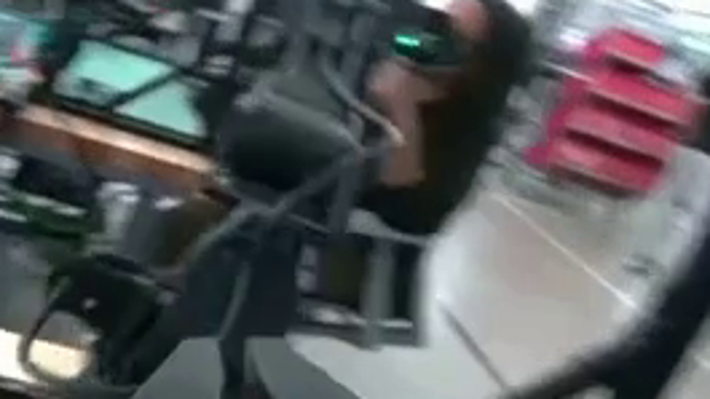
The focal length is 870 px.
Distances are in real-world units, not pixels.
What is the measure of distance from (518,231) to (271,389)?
19.841ft

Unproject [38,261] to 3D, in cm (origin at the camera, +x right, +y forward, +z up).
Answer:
(-107.9, 283.9, -21.1)

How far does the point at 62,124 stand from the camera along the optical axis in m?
1.606

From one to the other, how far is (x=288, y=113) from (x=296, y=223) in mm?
63

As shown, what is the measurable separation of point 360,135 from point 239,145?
7.2 centimetres

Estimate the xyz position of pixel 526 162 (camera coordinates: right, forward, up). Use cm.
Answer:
(117.0, 659.5, 26.0)

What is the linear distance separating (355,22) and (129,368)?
0.981 feet

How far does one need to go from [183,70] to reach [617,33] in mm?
4726

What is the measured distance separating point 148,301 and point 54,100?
1315 mm

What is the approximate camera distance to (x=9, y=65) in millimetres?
1736

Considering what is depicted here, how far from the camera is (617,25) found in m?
6.126

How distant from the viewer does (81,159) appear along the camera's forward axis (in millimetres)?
1609

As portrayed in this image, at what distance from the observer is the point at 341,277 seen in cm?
224.5

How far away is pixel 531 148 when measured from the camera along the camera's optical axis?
6.559 metres

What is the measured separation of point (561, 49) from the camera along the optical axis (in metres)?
6.219

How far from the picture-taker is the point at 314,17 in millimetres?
622

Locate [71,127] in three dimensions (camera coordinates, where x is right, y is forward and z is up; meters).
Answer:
(-0.543, 1.610, 0.141)

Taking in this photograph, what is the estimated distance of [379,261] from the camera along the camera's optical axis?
7.167 ft
